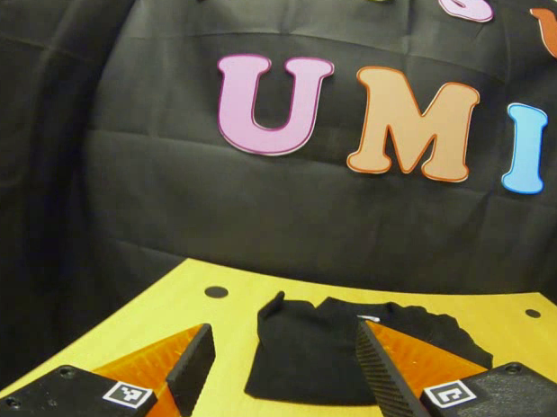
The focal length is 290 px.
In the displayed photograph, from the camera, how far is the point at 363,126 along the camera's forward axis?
0.628 m

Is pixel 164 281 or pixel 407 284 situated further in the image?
pixel 407 284

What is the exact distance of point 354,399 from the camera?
0.285 metres

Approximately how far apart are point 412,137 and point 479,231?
355 millimetres

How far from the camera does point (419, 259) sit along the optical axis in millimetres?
672

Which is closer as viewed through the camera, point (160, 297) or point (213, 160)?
point (160, 297)

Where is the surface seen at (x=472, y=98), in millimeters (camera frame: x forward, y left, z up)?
(569, -512, 322)

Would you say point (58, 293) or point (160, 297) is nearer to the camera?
point (160, 297)

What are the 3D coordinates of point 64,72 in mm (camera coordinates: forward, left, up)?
(519, 586, 400)

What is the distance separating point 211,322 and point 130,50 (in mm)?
882

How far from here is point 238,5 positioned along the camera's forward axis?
2.078ft

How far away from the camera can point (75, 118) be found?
0.626 m

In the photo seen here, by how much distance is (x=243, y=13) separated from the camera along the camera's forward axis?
635 mm

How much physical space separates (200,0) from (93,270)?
1051 mm

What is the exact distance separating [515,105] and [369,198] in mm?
553

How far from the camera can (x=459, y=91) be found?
571mm

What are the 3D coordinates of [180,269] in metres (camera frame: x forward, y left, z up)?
(0.637, 0.233, -0.166)

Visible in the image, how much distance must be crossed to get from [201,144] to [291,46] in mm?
378

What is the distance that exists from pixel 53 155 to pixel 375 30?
3.082ft

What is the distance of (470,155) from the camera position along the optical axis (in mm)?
607

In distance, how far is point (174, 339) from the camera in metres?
0.114
